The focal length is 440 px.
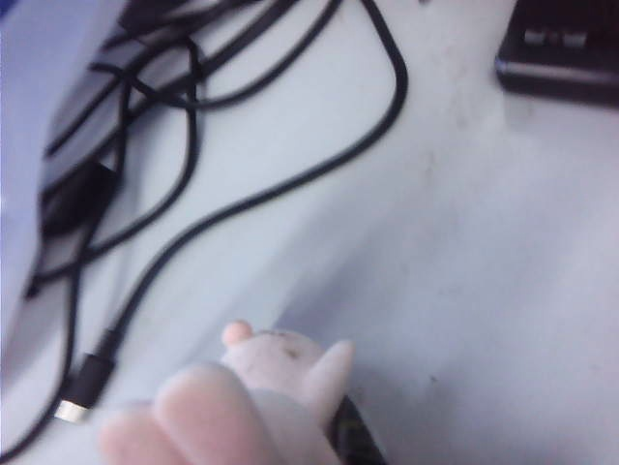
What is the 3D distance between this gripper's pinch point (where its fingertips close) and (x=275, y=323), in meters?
0.046

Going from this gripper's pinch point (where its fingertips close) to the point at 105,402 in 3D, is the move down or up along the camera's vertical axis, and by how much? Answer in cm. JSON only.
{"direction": "down", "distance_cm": 2.3}

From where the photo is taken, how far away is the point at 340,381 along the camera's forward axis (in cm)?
9.3

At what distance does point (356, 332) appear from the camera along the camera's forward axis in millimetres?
128

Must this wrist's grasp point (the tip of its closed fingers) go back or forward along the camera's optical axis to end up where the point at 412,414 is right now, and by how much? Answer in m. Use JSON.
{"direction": "forward", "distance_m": 0.018}

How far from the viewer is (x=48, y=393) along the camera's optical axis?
0.168m

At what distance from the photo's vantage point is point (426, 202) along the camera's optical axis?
13.5cm

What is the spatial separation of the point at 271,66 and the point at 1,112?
0.106 metres

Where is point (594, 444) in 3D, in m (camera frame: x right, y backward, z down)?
(0.061, -0.096, 0.047)

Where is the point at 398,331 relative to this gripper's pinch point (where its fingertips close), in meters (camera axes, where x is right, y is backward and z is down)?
(0.032, -0.027, -0.009)

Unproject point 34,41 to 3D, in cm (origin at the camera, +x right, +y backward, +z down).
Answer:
(-10.6, -16.6, -7.2)

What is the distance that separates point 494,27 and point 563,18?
37 mm

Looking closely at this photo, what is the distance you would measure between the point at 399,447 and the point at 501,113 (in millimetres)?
100

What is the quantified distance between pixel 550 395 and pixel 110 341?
141mm

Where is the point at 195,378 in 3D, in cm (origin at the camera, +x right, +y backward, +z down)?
(-1.7, -6.2, 2.1)

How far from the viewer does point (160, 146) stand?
0.650ft

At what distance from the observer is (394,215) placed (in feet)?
0.451

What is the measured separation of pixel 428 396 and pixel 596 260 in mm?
54

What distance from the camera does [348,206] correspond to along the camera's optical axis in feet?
0.478

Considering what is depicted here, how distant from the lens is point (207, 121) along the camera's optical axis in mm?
192

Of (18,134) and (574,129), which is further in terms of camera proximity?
(18,134)

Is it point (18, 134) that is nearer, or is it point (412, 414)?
point (412, 414)

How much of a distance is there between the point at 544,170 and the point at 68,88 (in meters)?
0.152

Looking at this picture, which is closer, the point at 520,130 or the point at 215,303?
the point at 520,130

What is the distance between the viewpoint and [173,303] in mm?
161
